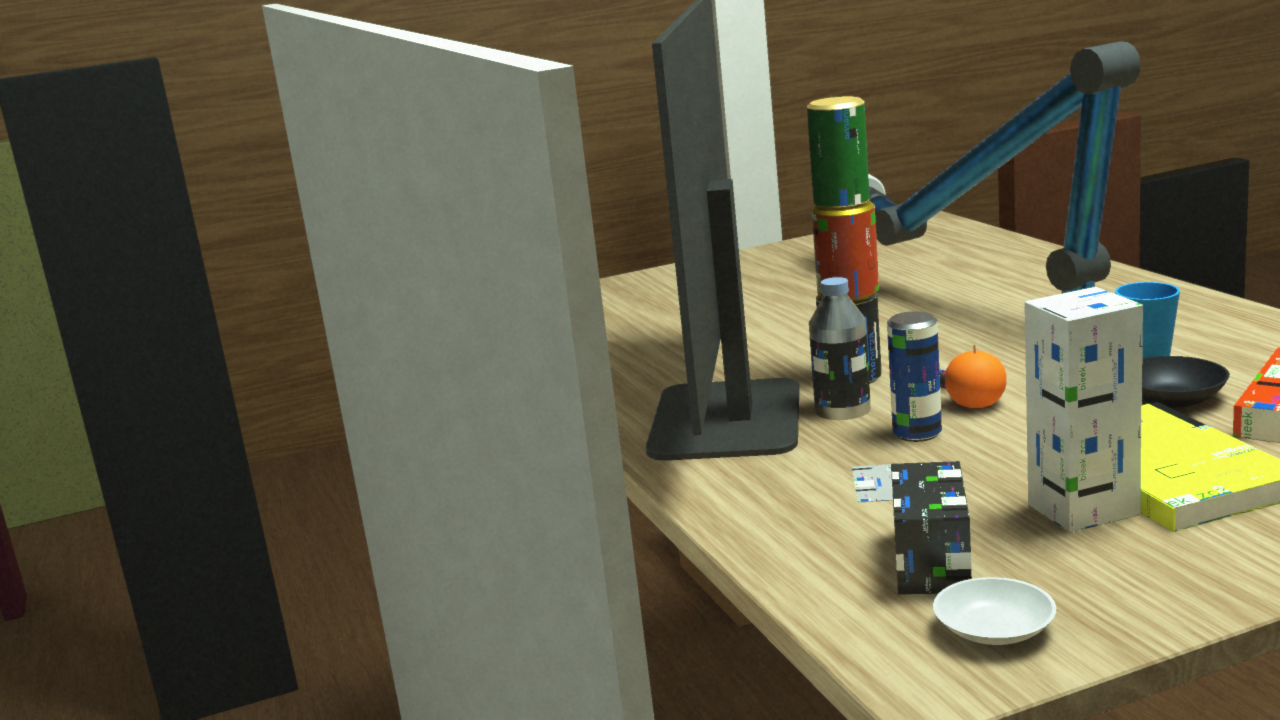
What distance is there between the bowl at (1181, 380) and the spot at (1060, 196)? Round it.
4ft
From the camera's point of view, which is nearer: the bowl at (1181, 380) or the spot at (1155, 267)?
the bowl at (1181, 380)
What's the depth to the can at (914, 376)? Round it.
5ft
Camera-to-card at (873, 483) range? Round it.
4ft
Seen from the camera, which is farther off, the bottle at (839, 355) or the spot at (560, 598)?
the bottle at (839, 355)
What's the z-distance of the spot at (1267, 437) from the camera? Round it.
4ft
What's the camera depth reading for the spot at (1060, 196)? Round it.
8ft
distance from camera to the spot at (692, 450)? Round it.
5ft
